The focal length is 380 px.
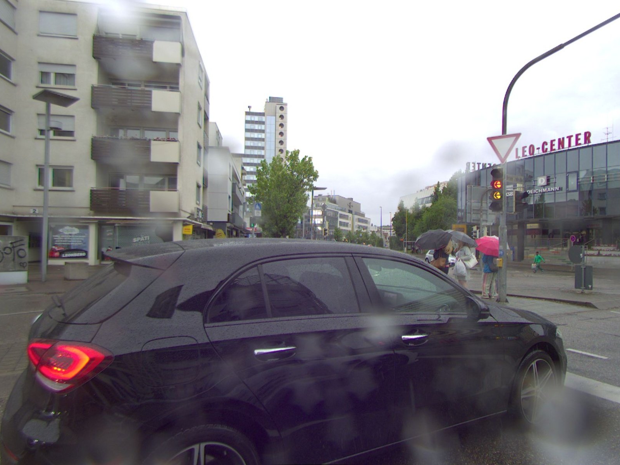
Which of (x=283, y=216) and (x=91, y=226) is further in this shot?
(x=283, y=216)

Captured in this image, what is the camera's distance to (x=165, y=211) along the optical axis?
22224 mm

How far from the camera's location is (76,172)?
2164 centimetres

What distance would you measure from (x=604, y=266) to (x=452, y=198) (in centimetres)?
3841

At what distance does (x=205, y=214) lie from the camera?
1260 inches

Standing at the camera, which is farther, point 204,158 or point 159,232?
point 204,158

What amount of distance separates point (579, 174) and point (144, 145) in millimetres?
40912

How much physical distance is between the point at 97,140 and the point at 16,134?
429 centimetres

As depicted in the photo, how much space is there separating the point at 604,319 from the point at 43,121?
54.6ft

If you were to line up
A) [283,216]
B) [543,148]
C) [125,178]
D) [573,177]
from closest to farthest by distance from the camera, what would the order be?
1. [543,148]
2. [125,178]
3. [283,216]
4. [573,177]

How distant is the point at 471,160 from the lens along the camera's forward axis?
10196 millimetres

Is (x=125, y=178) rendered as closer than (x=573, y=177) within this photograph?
Yes

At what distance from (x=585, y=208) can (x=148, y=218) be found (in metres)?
38.3

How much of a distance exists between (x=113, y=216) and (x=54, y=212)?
3035 millimetres

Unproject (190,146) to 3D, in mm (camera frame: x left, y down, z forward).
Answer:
(7845, -5411, 25202)

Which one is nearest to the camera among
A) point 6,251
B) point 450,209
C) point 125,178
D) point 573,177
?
point 6,251

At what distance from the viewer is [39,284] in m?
12.7

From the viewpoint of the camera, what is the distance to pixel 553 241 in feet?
146

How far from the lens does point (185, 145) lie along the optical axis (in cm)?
2368

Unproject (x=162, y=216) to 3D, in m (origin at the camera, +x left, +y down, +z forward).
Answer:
(8.50, -0.88, 22.12)

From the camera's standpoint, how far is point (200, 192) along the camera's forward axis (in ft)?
105

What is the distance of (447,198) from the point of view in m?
68.1

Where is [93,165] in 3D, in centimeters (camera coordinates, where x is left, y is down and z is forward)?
(1224, -364, 2177)
